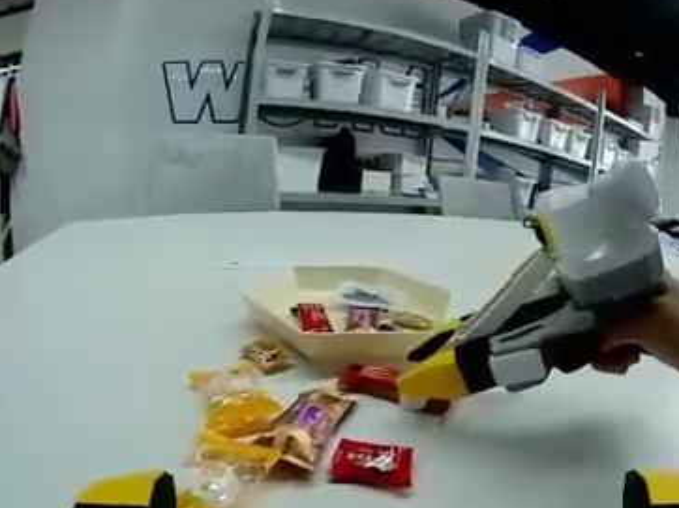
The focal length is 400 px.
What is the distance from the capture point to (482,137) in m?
2.97

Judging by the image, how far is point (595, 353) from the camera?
19.2 centimetres

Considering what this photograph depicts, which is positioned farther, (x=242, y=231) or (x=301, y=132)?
(x=301, y=132)

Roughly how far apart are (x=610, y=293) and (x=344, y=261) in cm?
50.4

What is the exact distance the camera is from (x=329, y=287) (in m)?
0.48

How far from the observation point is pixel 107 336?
340 mm

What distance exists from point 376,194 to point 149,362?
7.885 ft

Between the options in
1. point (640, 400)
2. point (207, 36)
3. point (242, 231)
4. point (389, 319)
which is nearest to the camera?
point (640, 400)

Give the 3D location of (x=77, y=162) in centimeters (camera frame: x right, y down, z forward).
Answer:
(-173.3, -64.9, 214.7)

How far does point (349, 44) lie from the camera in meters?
2.64

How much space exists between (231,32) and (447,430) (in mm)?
2941

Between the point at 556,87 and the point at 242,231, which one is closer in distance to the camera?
the point at 242,231

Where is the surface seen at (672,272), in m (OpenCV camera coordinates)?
(1.010, 0.023, 0.900)

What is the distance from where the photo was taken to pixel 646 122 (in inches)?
139.02

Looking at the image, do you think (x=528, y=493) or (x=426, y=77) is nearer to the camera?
(x=528, y=493)

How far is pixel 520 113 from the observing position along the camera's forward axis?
2.81 m

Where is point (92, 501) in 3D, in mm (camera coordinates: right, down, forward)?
(-64, 57, 69)

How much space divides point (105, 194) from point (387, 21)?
2428 millimetres

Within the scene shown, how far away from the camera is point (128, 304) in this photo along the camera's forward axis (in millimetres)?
424

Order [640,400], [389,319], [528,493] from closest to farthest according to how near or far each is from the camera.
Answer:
[528,493], [640,400], [389,319]

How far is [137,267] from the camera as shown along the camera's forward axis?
0.57 meters

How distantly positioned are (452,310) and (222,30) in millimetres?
2774

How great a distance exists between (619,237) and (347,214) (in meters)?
1.07
